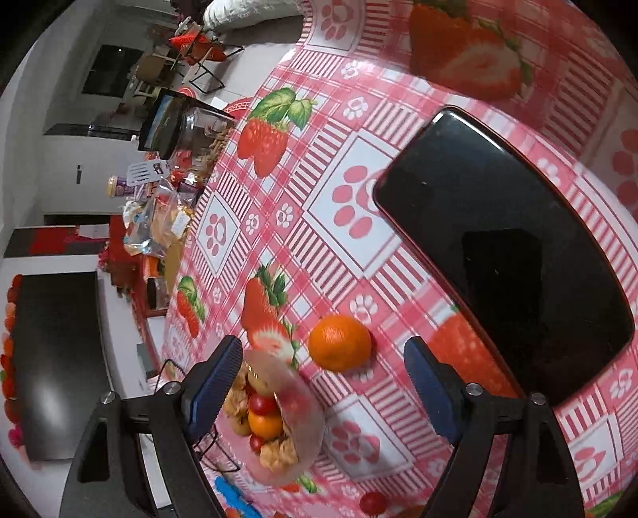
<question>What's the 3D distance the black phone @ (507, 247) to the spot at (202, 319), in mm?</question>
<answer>324mm.</answer>
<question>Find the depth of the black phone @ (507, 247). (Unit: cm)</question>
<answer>9.1cm.</answer>
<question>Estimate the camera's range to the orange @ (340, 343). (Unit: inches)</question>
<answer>5.2in.</answer>
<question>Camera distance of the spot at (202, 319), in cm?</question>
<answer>29.3cm.</answer>
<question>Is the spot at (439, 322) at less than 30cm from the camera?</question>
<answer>Yes.</answer>
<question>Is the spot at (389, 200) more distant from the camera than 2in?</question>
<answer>Yes.</answer>
